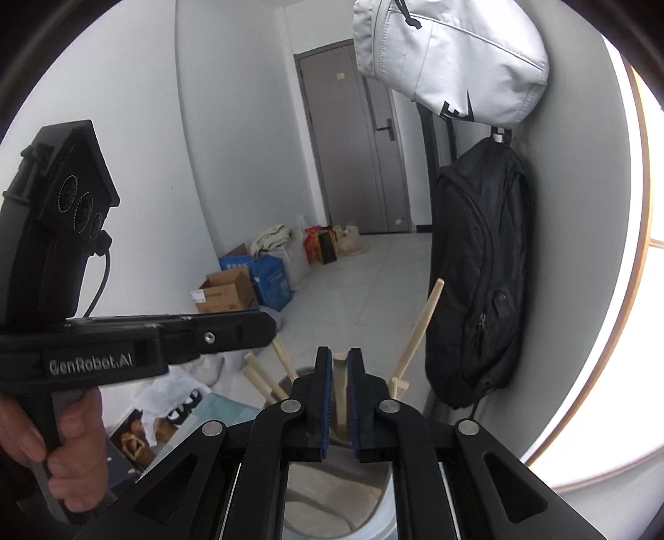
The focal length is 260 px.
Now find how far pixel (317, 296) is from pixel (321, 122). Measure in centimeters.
175.4 centimeters.
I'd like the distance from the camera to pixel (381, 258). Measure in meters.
1.927 meters.
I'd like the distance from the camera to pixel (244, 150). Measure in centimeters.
150.4 centimeters.
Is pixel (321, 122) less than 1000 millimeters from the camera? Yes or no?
No.
